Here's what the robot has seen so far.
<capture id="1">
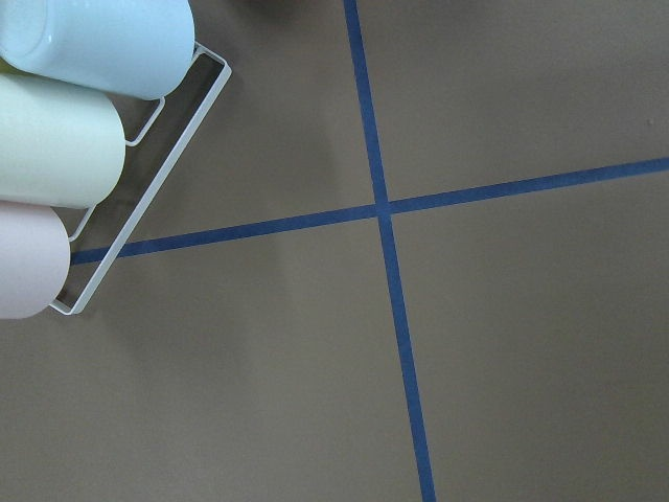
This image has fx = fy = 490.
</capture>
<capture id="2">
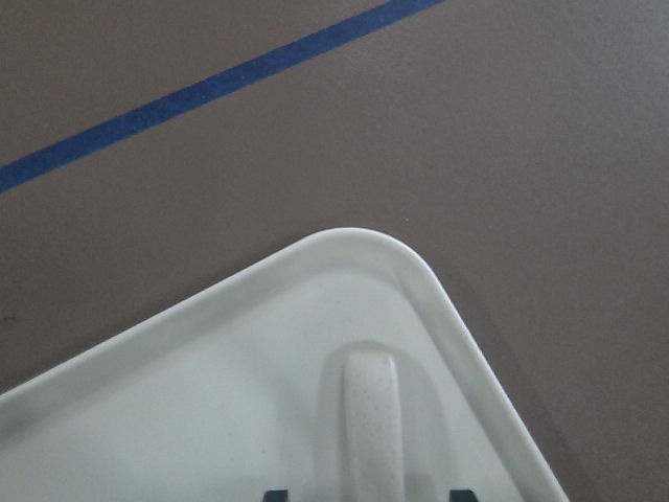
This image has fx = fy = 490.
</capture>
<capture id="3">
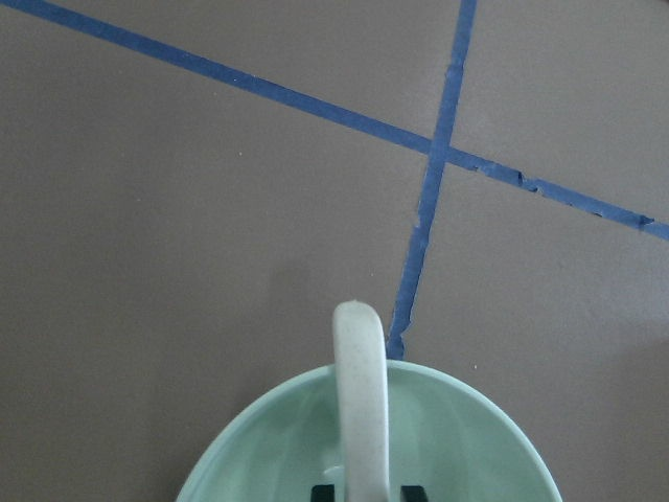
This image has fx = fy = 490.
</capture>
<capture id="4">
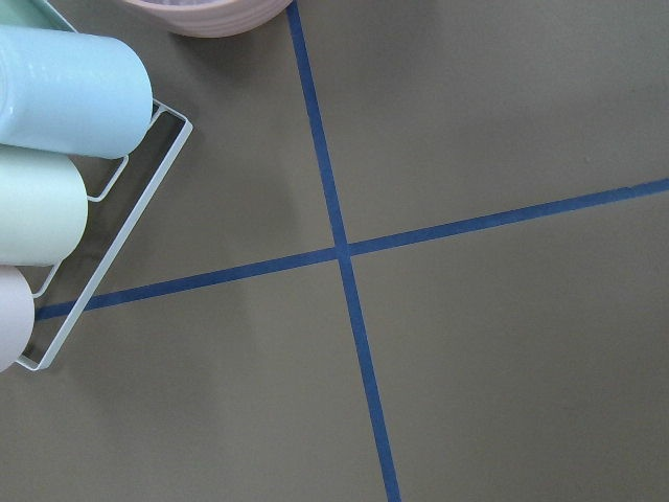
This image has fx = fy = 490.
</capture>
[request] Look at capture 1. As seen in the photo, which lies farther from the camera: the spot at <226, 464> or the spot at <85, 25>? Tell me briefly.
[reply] The spot at <226, 464>.
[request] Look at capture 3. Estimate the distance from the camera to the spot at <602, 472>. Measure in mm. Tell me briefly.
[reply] The camera is 235mm from the spot at <602, 472>.
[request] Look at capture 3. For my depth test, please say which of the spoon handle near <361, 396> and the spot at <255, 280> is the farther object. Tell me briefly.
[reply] The spot at <255, 280> is more distant.
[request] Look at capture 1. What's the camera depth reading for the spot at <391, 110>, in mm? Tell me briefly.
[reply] Its depth is about 372mm.
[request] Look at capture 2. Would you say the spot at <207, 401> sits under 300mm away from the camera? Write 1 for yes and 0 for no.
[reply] 1
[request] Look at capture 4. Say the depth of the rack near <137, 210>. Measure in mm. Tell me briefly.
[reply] 386mm from the camera.
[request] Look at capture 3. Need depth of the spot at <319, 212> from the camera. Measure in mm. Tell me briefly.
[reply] 243mm.
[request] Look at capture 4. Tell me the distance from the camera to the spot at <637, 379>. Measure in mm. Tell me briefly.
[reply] Somewhere near 374mm.
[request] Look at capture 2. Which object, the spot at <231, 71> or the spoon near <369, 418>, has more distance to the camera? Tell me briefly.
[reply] It's the spot at <231, 71>.
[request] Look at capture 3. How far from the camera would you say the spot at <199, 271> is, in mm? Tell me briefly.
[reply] It's about 223mm away.
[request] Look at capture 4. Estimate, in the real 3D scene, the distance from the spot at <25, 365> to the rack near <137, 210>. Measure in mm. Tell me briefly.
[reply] About 143mm, straight-line.
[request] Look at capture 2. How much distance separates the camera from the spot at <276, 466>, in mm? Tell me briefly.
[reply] It's 163mm away.
